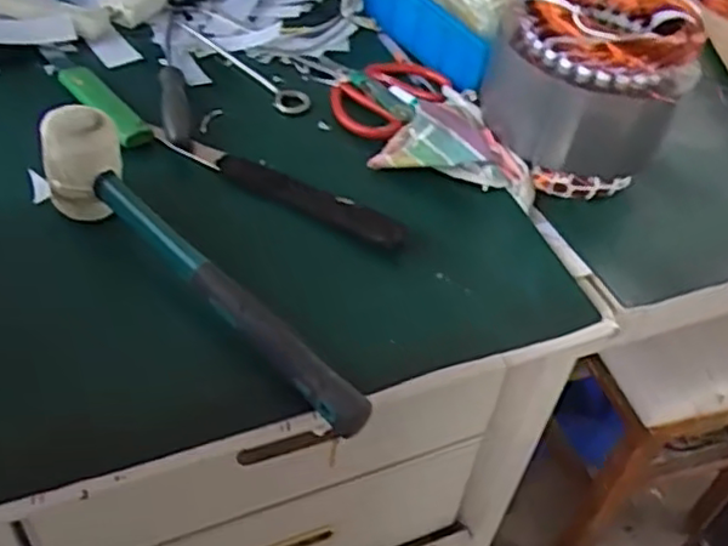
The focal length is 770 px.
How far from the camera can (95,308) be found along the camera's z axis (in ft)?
1.783

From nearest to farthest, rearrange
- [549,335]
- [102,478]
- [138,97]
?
[102,478] < [549,335] < [138,97]

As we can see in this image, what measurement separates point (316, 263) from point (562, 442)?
0.739m

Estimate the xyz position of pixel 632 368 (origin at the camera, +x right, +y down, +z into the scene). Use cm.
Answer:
(26.6, 9.4, 75.8)

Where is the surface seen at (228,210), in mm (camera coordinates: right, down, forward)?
(-98, -45, 565)

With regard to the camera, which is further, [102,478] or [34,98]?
[34,98]

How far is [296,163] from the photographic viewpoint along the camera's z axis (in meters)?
0.608

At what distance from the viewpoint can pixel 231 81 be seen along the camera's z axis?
655 millimetres

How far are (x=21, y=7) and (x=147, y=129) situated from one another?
0.184 m

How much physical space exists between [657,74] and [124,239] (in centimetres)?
38.8

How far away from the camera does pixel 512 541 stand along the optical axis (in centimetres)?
114.2

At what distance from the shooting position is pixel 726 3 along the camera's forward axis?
2.894ft

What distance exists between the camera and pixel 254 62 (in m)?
0.682

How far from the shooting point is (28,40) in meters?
0.626

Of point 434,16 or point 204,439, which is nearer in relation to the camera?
point 204,439

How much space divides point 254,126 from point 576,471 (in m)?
0.792

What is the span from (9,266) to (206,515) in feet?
0.750

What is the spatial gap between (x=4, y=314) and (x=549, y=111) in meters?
0.410

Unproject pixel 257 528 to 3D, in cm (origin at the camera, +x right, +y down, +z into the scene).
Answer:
(-8.6, 20.8, 62.7)

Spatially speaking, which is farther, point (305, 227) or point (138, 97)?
point (138, 97)

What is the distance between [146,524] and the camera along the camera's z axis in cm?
55.4

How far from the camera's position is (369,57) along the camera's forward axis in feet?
2.326

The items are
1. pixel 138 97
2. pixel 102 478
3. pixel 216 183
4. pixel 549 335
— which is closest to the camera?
pixel 102 478
